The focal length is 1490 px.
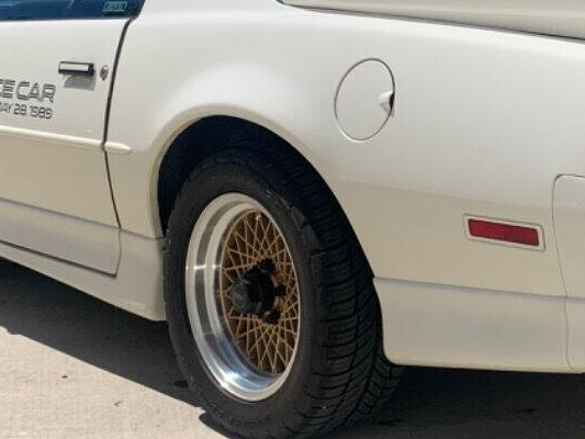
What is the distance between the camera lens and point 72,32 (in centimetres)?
437

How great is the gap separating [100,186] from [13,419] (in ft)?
2.18

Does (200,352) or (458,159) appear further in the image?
(200,352)

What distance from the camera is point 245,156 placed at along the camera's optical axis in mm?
3673

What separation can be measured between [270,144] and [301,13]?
0.33 metres

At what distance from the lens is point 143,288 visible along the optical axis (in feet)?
13.6

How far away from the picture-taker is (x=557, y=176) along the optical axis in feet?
9.90

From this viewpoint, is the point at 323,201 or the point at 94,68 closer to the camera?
the point at 323,201

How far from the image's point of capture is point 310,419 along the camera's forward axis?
12.1 feet

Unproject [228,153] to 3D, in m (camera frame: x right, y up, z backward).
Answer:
(-0.16, 0.17, -3.73)

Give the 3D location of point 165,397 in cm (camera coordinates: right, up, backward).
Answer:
(-35, -50, -428)

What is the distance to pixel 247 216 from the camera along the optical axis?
151 inches

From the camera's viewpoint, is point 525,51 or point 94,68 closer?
point 525,51

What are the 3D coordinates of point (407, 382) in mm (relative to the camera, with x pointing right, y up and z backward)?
(339, -478, -4406)

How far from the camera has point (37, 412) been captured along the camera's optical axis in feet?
13.7

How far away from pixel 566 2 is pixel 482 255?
57 centimetres

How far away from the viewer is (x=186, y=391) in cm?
435

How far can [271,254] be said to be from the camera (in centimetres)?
378

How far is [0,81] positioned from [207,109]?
1.11m

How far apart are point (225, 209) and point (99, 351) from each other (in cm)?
108

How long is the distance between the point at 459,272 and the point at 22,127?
1724mm
